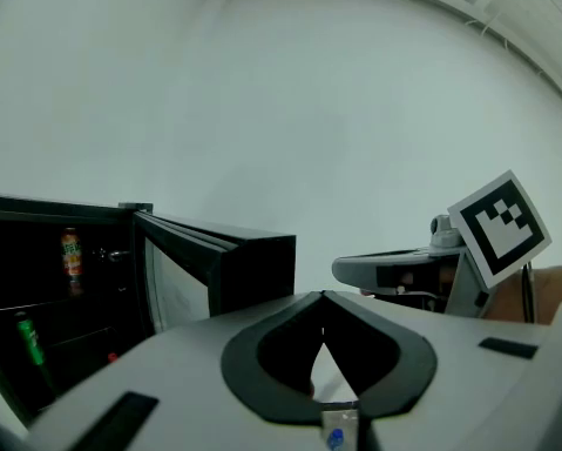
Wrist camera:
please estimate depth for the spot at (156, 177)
approx. 72.6 cm
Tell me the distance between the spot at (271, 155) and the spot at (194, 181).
approx. 35.1 cm
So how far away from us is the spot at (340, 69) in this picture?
approx. 56.0 cm
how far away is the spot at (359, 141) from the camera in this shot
approx. 58.2 cm
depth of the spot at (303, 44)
approx. 57.9 cm
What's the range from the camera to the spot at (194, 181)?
approx. 72.6 cm
